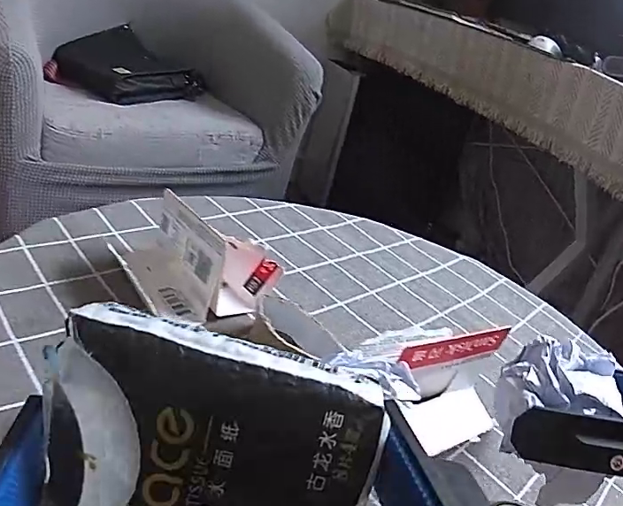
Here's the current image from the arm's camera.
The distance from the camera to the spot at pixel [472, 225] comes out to 1.78 m.
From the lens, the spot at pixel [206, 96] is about 1.28 m away.
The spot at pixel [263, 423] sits 0.10 m from the camera.
